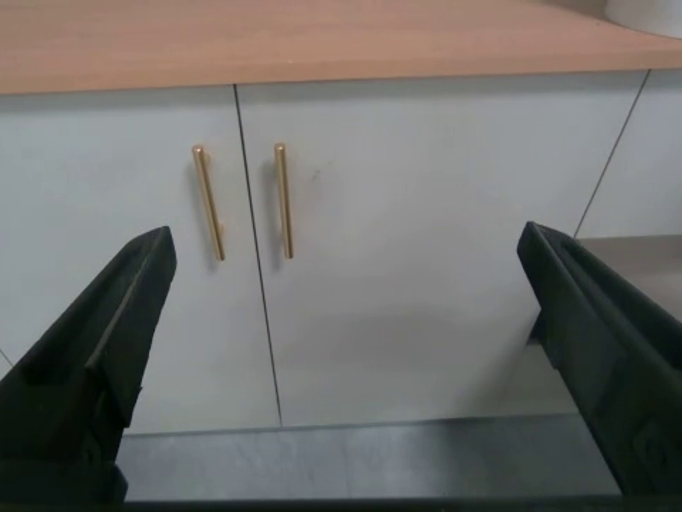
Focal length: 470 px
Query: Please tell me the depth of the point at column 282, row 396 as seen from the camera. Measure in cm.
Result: about 81 centimetres
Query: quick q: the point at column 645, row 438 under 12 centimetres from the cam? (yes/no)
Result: yes
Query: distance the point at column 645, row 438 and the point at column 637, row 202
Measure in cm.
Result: about 60 centimetres
